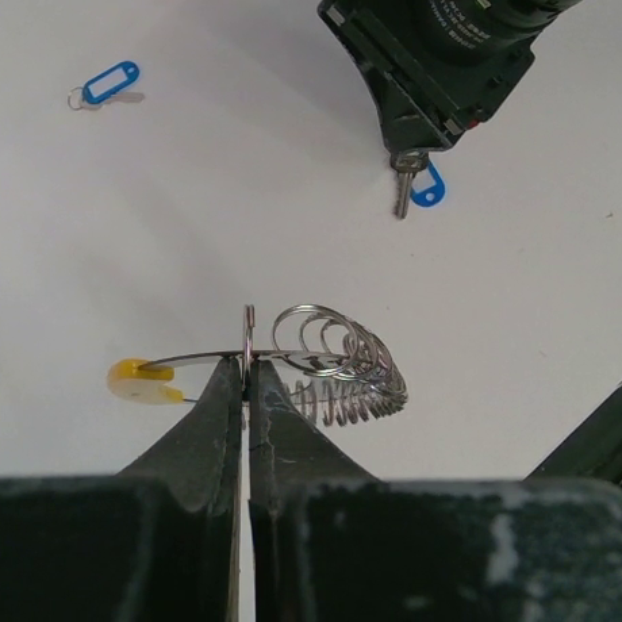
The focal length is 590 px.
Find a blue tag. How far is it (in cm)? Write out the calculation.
Location: (108, 84)
Edge pixels: (83, 98), (136, 66)
Size in the image = sqrt((136 - 83)**2 + (98 - 66)**2) = 62 px
Real size ~ 4.8 cm
Depth = focal length * real size / size in the image = 590 * 4.8 / 62 = 45.7 cm
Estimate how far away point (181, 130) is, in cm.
42.9
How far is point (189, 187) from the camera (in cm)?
41.5
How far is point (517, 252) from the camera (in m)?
0.353
